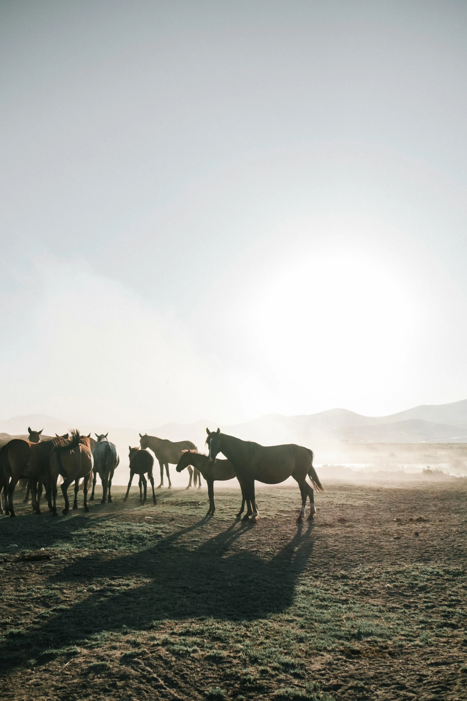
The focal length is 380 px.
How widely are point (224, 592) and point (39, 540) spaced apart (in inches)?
197

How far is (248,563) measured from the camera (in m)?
7.53

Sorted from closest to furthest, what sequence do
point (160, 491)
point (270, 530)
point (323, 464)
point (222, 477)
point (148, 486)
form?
point (270, 530) < point (222, 477) < point (160, 491) < point (148, 486) < point (323, 464)

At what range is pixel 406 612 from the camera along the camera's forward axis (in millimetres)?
5508

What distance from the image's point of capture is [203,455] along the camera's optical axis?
13508 millimetres

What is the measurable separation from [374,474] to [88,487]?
71.6 feet

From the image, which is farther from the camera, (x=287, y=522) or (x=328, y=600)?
(x=287, y=522)

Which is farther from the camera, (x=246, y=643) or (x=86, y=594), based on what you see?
(x=86, y=594)

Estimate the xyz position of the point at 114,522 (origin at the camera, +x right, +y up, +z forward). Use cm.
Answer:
(-332, -477, 1070)

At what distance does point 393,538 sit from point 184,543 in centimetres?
505

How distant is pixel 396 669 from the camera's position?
13.4 ft

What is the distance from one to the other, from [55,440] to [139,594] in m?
7.62

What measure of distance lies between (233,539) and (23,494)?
12.0 m

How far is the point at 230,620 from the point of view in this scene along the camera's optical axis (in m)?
5.14

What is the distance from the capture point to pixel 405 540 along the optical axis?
9.27 m

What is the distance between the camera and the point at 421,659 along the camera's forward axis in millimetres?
4242

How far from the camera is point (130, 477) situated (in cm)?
1509

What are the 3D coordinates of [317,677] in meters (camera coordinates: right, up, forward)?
(0.87, -3.36, 3.95)

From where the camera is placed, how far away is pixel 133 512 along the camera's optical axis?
12.3 meters

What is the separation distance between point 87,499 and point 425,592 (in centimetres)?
1288

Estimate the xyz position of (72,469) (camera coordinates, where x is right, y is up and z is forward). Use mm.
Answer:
(-5121, -3786, 12250)

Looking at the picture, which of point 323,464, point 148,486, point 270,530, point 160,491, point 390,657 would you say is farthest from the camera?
point 323,464

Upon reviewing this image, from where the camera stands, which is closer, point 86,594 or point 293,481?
point 86,594
